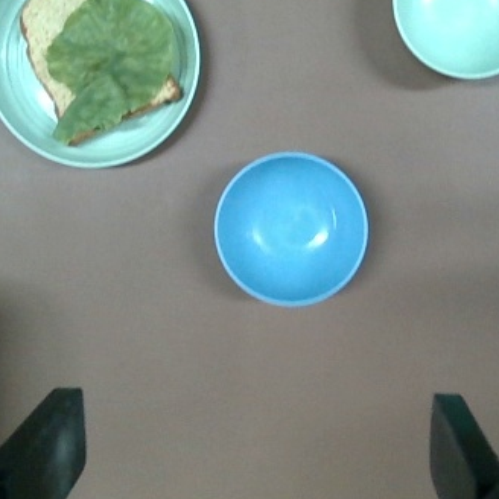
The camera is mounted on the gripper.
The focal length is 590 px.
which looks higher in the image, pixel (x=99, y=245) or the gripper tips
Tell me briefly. In the image, pixel (x=99, y=245) appears higher than the gripper tips.
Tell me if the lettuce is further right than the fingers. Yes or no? No
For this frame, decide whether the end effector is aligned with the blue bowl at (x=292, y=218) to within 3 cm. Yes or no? Yes
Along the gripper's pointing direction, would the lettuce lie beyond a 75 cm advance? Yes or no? No
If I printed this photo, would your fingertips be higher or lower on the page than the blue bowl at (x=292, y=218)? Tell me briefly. The fingertips are lower in the photo.
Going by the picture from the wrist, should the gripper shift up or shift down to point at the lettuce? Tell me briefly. The gripper should go up.
